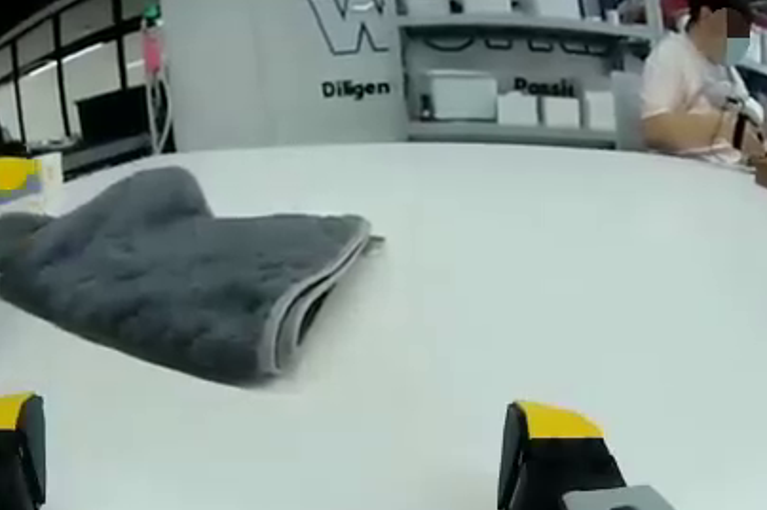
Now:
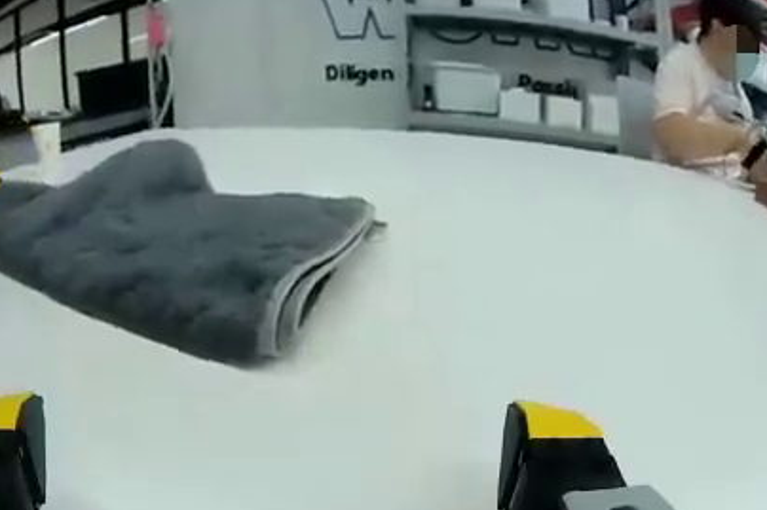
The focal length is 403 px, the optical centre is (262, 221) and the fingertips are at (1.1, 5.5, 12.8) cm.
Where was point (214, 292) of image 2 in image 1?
[212, 314]
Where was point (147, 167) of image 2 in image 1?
[146, 195]
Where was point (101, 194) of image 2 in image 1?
[102, 222]
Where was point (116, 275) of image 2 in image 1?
[118, 302]
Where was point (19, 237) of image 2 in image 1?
[25, 267]
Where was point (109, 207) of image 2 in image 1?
[109, 236]
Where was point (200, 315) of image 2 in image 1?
[199, 337]
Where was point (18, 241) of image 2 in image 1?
[23, 271]
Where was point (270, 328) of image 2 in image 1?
[269, 347]
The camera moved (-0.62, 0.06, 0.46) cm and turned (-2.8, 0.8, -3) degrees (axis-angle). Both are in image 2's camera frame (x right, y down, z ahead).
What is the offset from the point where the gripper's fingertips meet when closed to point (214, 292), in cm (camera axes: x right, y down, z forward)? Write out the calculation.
In image 1: (212, 314)
Lens distortion: small
With the camera's turn undone = (212, 314) rotated by (2.8, -0.8, 3) degrees = (203, 291)
Shift in x = 203 − 214 = -11 px
Pixels from centre = 203 − 262 = -59 px
Depth = (focal length × move right − pixels from centre × move ahead) ÷ shift = (403 × (-0.62) − (-59) × 0.46) ÷ (-11) = (-249.86 − (-27.14)) ÷ (-11) = -222.72 ÷ (-11) = 20.2 cm
Right of the camera = (x − centre x) × depth ÷ focal length = (214 − 262) × 20.2 ÷ 403 = -2.4 cm
Down from the camera = (y − centre y) × depth ÷ focal length = (292 − 221) × 20.2 ÷ 403 = 3.6 cm
From the fingertips = (right, down, depth) − fingertips = (-2.4, 3.6, 20.2) − (1.1, 5.5, 12.8) = (-3.5, -1.9, 7.4) cm
Would closing now pinch that exact spot? no
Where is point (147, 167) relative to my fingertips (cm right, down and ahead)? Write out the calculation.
In image 1: (146, 195)
Lens distortion: small
With the camera's turn undone = (146, 195) rotated by (2.8, -0.8, 3) degrees = (141, 169)
Shift in x = 141 − 147 = -6 px, too small to triangulate
Estimated depth ≈ 34.3 cm
Right of the camera ≈ -10.2 cm
Down from the camera ≈ -4.8 cm
From the fingertips = (right, down, depth) − fingertips = (-10.2, -4.8, 34.3) − (1.1, 5.5, 12.8) = (-11.3, -10.3, 21.5) cm
Would closing now pinch that exact spot? no
